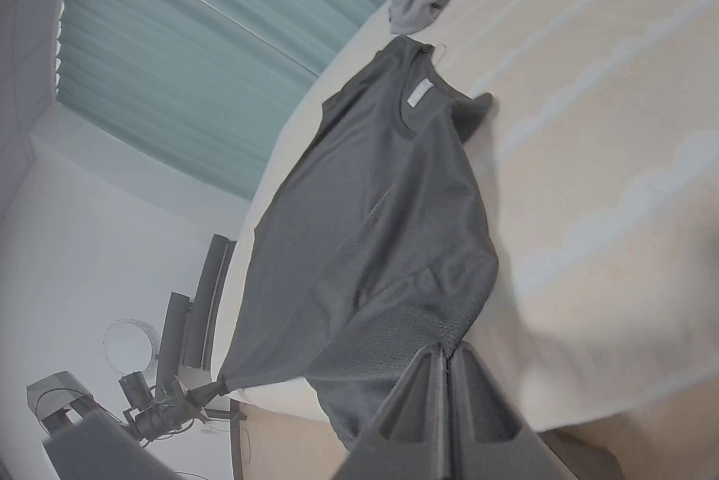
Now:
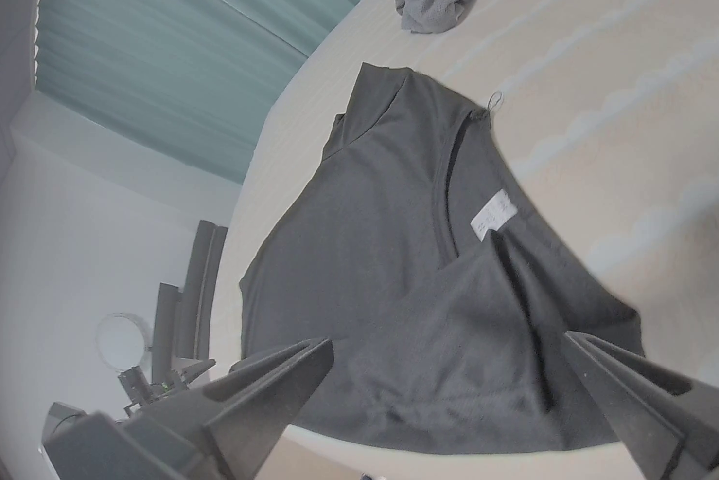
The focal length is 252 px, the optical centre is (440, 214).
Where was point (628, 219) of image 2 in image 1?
[536, 105]
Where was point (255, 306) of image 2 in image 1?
[255, 282]
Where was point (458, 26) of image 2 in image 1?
[432, 23]
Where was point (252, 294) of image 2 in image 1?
[253, 273]
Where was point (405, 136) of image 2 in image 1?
[383, 104]
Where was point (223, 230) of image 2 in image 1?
[234, 243]
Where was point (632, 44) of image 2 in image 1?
[551, 0]
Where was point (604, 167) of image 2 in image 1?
[520, 79]
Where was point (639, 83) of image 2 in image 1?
[551, 22]
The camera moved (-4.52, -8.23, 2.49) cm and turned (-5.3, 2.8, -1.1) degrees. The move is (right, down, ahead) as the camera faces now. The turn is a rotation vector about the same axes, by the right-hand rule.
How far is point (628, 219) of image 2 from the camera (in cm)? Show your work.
Same point in image 1: (536, 105)
Lens distortion: too large to triangulate
Estimated depth: about 11.5 cm
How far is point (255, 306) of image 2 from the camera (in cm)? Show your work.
Same point in image 1: (255, 282)
Lens distortion: too large to triangulate
Estimated depth: about 38.9 cm
